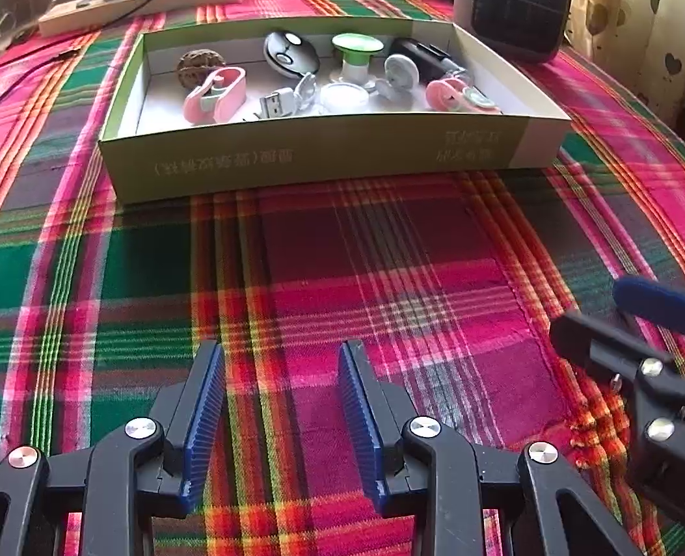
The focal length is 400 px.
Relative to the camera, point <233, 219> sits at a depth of 0.16 m.
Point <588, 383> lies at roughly 0.14 m from the camera.
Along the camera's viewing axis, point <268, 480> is 0.11 m out.
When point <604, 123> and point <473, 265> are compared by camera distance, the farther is point <604, 123>.
